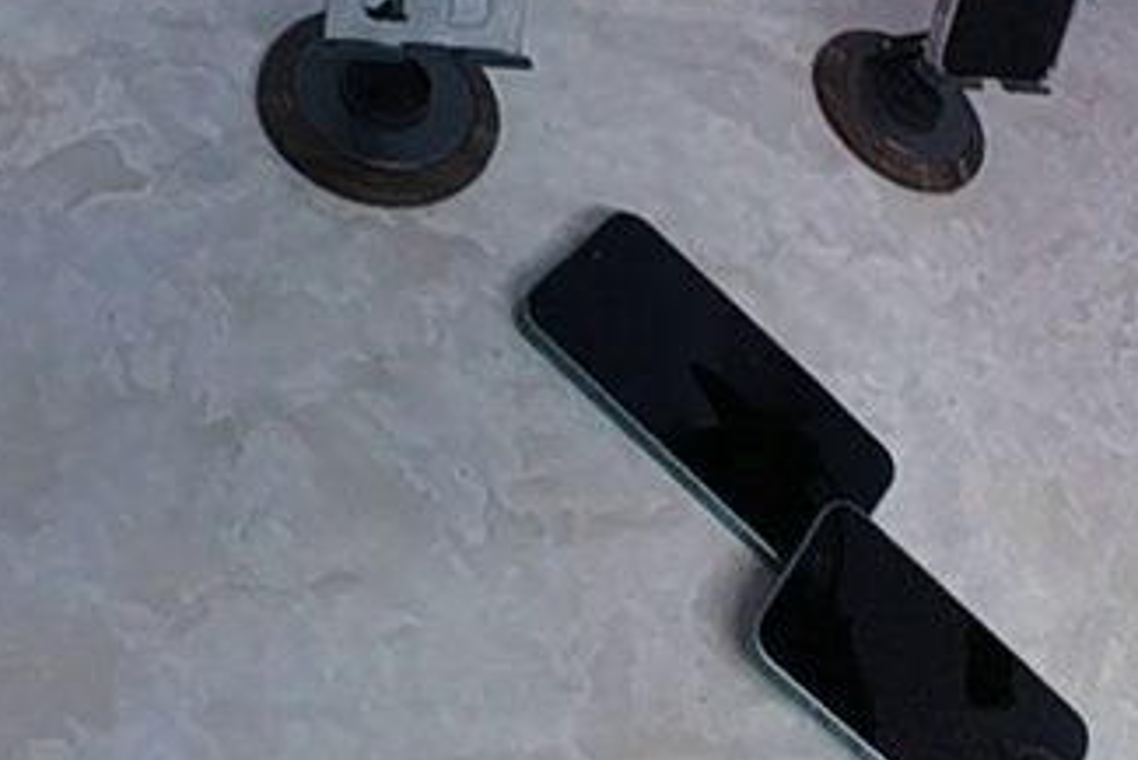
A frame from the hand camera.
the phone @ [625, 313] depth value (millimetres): 439
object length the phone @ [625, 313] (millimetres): 128
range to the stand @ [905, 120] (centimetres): 54.1
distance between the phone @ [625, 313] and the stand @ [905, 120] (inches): 7.8
